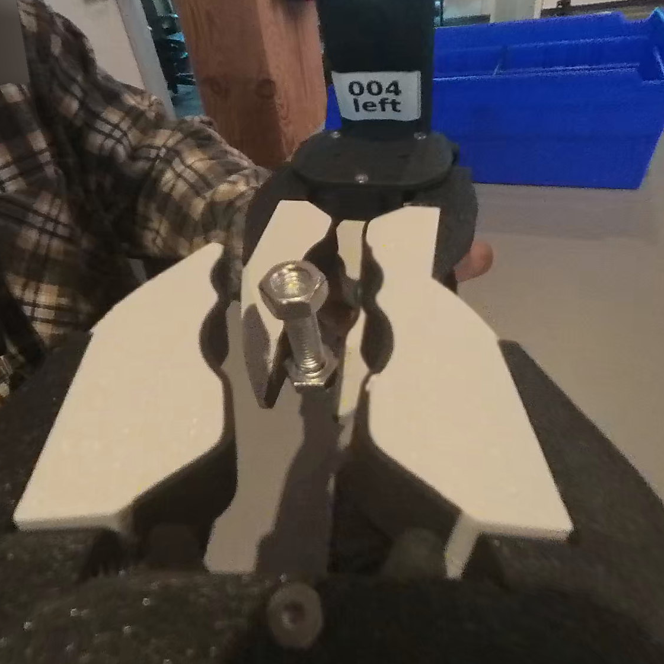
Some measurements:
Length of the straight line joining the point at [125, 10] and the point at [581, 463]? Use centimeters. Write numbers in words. two hundred fifty-five centimetres
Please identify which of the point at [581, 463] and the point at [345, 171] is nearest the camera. the point at [581, 463]
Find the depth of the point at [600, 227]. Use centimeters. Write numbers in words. thirty-nine centimetres
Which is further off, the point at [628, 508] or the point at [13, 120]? the point at [13, 120]
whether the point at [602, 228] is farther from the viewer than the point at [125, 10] no
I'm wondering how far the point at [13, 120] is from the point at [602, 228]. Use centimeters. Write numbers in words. forty-seven centimetres
